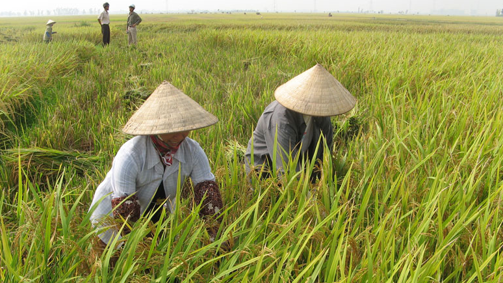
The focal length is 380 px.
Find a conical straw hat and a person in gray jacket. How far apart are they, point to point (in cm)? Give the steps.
Conical straw hat: pixel (168, 113), depth ≈ 150.5 cm
Person in gray jacket: pixel (297, 121), depth ≈ 215.6 cm
Offset in the image plane ≈ 58.6 cm
Depth offset = 215.6 − 150.5 = 65.1 cm
Straight-line distance = √(offset in the image plane² + depth offset²) = √(58.6² + 65.1²) = 87.6 cm
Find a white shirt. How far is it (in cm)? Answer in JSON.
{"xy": [148, 175], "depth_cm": 163.1}
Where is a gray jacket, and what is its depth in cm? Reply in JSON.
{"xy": [284, 136], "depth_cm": 206.2}
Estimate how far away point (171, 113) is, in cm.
150.7
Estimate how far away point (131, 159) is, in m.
1.55
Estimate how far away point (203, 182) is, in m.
1.70
